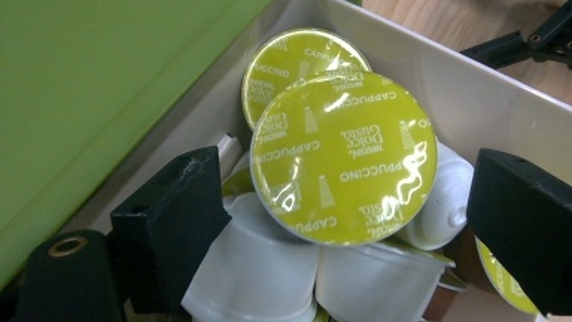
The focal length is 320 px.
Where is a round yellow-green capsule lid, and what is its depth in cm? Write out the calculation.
Pixel: (343, 149)
Edge pixels: (250, 158), (435, 158)
Span in the image = 435 − 250 = 185 px
Physical span ≈ 5.3 cm
Depth = focal length × physical span / span in the image = 320 × 5.3 / 185 = 9.2 cm
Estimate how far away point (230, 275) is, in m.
0.099
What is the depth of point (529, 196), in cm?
7.1
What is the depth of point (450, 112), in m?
0.130
